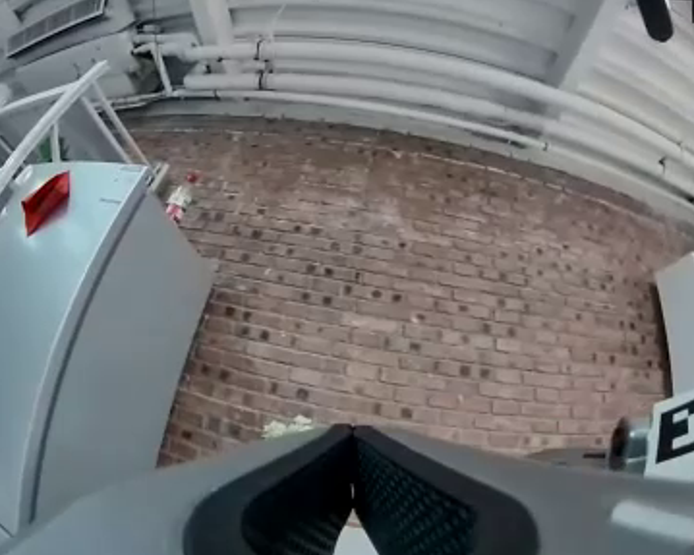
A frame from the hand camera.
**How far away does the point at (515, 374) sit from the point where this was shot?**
~100.2 cm

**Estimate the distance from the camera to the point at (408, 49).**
~142.0 cm

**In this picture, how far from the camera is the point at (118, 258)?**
~57.2 cm

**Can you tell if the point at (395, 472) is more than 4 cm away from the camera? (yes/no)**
Yes

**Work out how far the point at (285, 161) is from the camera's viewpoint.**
~142.9 cm

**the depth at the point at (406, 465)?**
~7.5 cm

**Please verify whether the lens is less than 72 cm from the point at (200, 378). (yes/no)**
No

